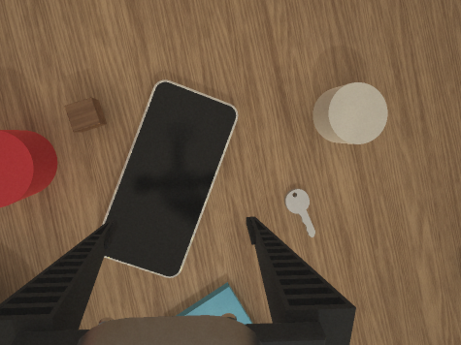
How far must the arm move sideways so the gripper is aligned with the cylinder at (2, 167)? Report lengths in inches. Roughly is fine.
left 5 in

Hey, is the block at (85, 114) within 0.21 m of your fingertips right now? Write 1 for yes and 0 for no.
1

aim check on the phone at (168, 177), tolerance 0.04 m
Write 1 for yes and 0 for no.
1

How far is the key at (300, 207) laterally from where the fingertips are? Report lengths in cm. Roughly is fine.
right 9 cm

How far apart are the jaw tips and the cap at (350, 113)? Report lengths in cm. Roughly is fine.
~16 cm

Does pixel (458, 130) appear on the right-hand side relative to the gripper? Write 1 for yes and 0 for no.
1

